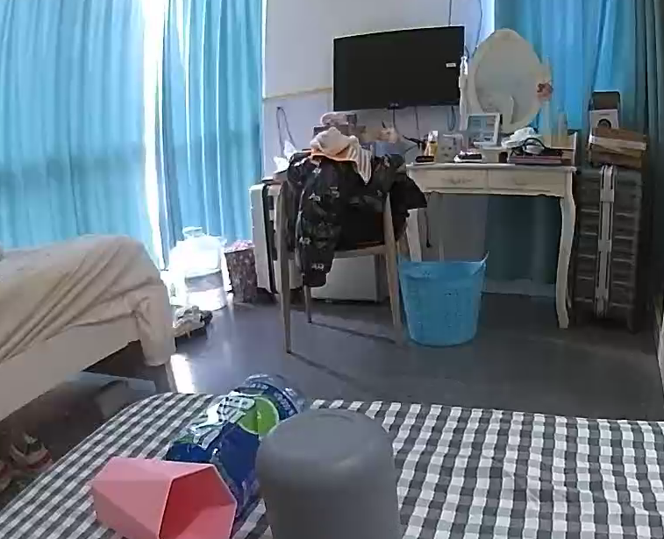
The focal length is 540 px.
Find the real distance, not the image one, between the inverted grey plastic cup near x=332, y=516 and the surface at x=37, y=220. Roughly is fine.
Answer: roughly 3.33 m
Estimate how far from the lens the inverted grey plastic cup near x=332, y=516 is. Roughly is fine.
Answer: roughly 0.23 m
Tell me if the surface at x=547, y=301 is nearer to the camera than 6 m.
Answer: yes
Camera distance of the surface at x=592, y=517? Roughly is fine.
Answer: roughly 0.29 m
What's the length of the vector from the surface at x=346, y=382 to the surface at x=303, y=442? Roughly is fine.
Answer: roughly 1.61 m
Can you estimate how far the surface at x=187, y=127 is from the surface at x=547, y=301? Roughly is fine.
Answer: roughly 2.71 m
